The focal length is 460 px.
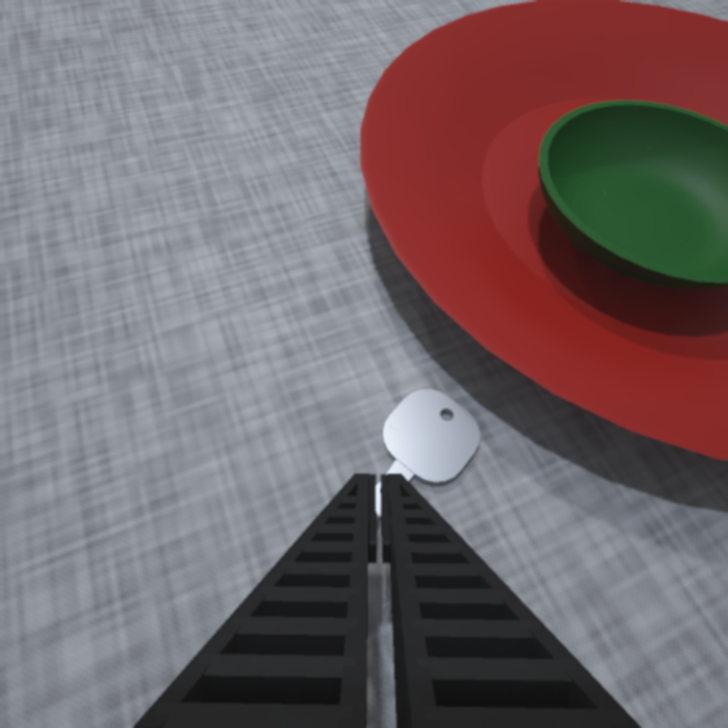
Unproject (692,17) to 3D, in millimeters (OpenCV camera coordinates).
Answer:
(153, -162, 213)

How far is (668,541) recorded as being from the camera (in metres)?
0.121

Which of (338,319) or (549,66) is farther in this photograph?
(549,66)

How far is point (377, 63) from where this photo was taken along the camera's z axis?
0.224m

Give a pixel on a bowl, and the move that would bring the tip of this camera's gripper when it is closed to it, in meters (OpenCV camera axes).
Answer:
[641,190], offset (0.103, -0.094, 0.070)

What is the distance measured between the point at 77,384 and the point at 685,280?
0.181m

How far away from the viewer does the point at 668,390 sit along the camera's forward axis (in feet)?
0.413

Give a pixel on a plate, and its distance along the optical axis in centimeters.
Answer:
(499,228), 16.8 centimeters

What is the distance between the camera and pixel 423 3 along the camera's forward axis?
0.834 feet

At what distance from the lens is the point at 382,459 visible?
0.128 meters

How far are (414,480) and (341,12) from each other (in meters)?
0.253

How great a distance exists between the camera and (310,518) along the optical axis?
0.120m

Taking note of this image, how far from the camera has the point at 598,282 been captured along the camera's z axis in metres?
0.157

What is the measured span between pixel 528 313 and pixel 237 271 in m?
0.097

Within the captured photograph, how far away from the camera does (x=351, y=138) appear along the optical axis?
19.5 centimetres

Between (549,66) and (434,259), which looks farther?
(549,66)

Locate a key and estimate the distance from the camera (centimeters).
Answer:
(429,438), 12.9 centimeters

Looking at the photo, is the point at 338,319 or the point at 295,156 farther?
the point at 295,156

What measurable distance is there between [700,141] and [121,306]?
0.714ft

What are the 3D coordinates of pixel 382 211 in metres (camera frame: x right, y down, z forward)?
(0.006, -0.048, 0.144)
